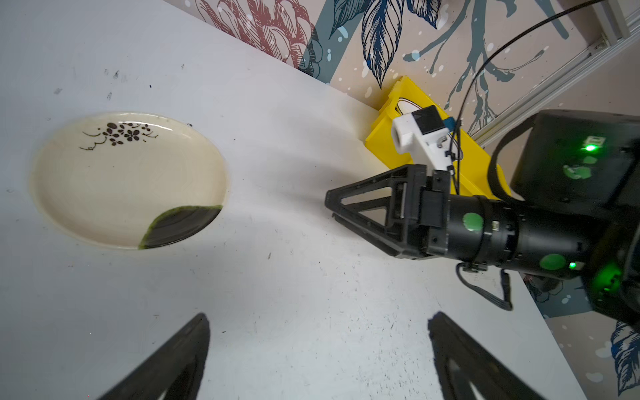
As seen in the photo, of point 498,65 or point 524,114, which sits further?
point 524,114

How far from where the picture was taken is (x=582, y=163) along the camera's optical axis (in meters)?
0.142

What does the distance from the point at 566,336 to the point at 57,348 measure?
2.918 feet

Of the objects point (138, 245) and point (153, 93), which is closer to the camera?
point (138, 245)

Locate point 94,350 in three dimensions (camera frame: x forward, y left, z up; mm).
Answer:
(161, 161, -105)

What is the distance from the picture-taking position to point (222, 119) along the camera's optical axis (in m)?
0.330

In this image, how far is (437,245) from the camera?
0.168 m

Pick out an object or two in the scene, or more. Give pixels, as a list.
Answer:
- yellow plastic bin (387,139)

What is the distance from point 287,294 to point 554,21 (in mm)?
802

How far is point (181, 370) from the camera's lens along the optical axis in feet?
0.252

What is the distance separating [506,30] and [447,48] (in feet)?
0.437

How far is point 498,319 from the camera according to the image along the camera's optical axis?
0.436m

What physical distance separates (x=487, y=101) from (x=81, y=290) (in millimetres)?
924

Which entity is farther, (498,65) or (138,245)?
(498,65)

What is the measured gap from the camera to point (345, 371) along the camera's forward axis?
9.56 inches

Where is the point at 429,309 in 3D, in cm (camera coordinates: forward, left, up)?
(35.4, -17.6, -16.8)

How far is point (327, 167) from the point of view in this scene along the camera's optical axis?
39.8cm

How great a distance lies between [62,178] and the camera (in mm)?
201
